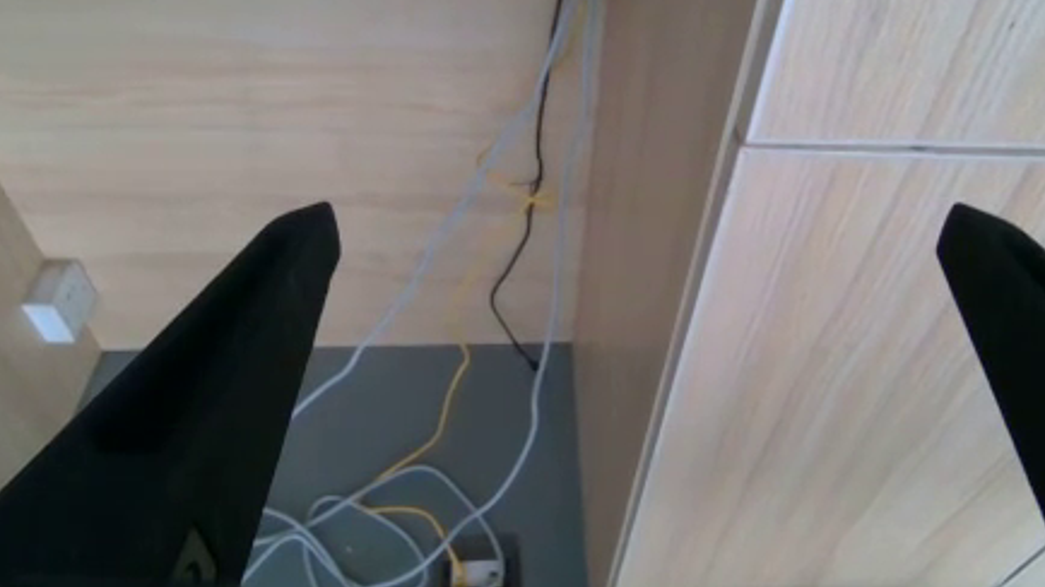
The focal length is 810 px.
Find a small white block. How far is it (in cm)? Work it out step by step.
Position in the image: (61, 304)
Opposite edges: (41, 338), (79, 266)
Span in pixels = sqrt((79 - 41)**2 + (338 - 266)**2) = 81 px
Physical span ~ 11.0 cm
Depth = focal length * physical span / span in pixels = 810 * 11.0 / 81 = 110.0 cm
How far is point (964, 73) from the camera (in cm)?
39.4
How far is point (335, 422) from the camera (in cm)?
123.9
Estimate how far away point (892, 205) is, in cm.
45.8
